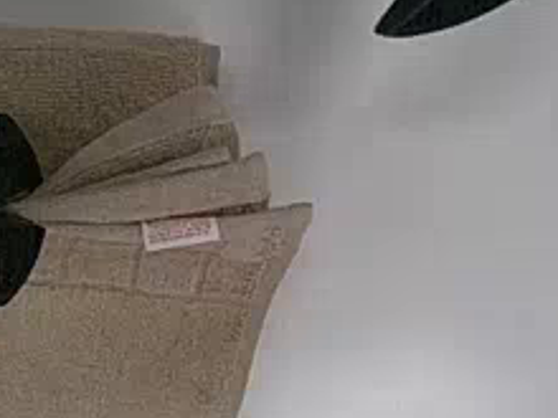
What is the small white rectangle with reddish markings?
a fabric label
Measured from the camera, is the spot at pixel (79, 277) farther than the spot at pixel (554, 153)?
No
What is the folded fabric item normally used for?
drying or wiping things
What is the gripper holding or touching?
a brown towel
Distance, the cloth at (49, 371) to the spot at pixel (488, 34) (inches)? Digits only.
11.6
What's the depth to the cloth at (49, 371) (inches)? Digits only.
10.0
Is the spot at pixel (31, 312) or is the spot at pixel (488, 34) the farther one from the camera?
spot at pixel (488, 34)
